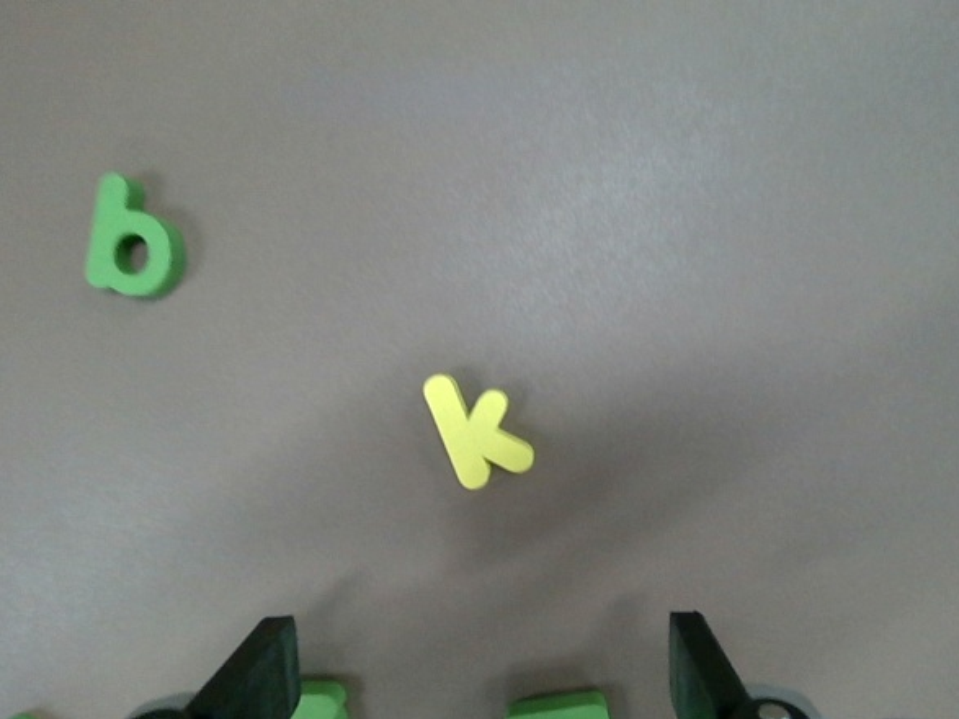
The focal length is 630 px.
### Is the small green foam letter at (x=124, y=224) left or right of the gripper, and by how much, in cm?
Left: 10.2 centimetres

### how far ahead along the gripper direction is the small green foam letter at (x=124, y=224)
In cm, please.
Approximately 2.6 centimetres

